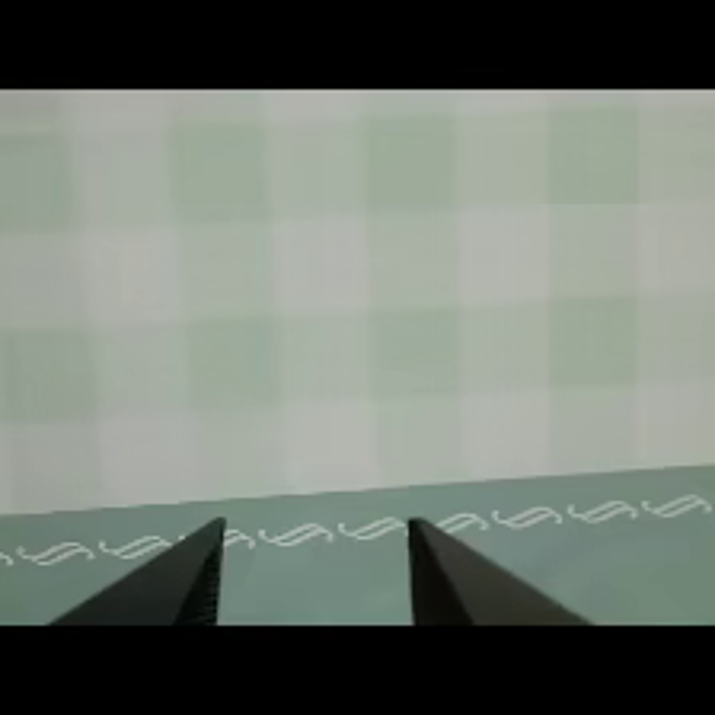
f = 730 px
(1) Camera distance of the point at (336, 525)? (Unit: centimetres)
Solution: 35 cm.
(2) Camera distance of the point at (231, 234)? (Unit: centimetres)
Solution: 32 cm.
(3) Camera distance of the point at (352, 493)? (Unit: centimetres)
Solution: 35 cm.
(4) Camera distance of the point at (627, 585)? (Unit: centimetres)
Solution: 36 cm.
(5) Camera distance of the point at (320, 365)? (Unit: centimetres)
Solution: 34 cm.
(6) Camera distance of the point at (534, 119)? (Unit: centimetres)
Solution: 33 cm.
